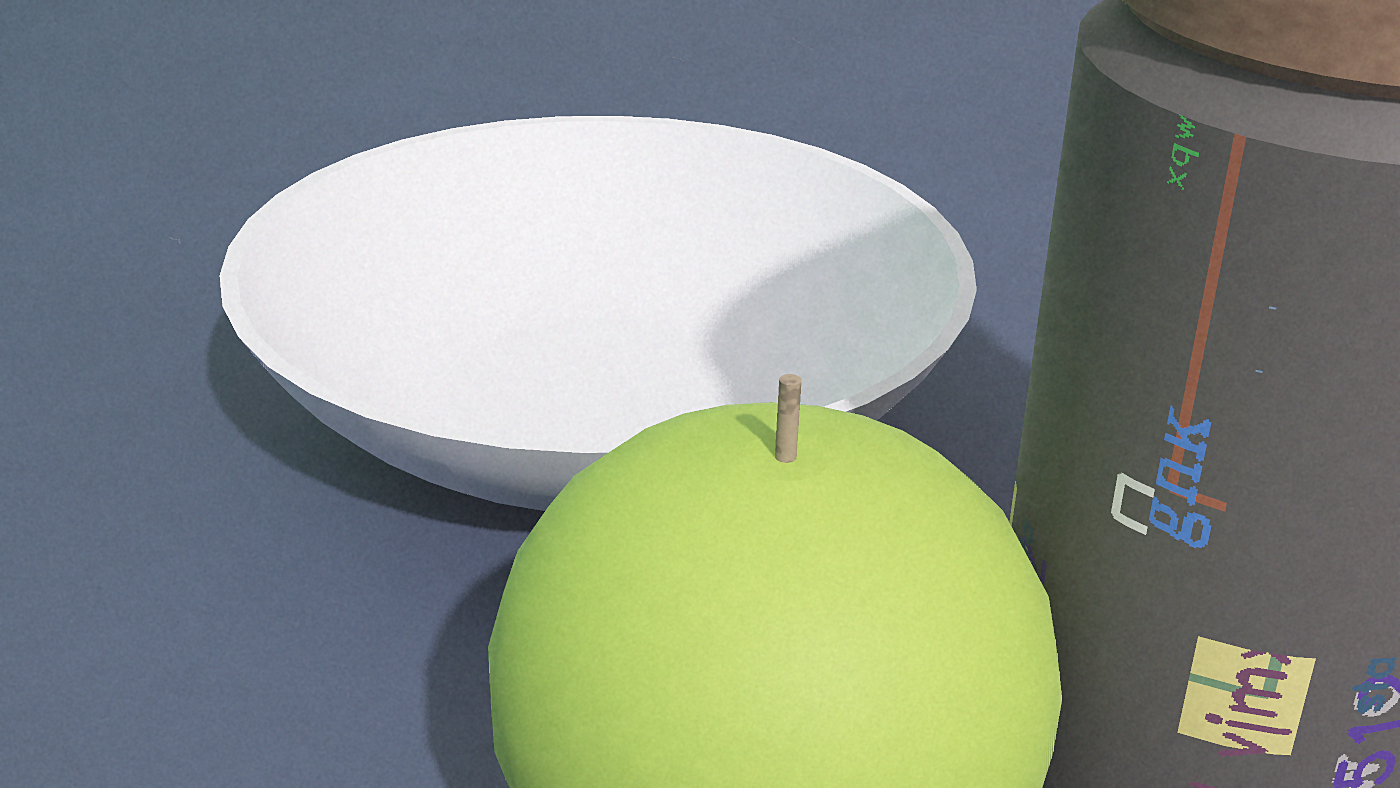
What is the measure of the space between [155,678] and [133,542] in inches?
1.45

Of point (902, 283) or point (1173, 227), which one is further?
point (902, 283)

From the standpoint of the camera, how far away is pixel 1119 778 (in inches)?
8.64

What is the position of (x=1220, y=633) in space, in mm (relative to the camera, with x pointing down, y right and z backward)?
(28, 60, -202)

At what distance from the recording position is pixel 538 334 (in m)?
0.348

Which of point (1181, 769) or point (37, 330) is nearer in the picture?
point (1181, 769)

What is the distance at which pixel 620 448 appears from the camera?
8.29 inches

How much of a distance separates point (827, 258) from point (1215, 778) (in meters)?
0.160

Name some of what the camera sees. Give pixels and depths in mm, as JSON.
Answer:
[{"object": "bowl", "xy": [586, 290], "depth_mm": 361}]

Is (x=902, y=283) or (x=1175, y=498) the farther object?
(x=902, y=283)

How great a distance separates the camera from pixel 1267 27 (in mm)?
173

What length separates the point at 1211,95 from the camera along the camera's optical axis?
0.179 meters

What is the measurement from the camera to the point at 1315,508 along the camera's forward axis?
7.52 inches

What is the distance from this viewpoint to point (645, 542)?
19.2 cm

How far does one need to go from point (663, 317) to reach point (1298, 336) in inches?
7.37

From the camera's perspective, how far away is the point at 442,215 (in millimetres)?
357

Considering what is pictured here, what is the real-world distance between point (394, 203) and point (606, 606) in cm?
18.0

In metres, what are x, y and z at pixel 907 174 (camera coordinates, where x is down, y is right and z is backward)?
(-0.054, 0.051, -0.432)
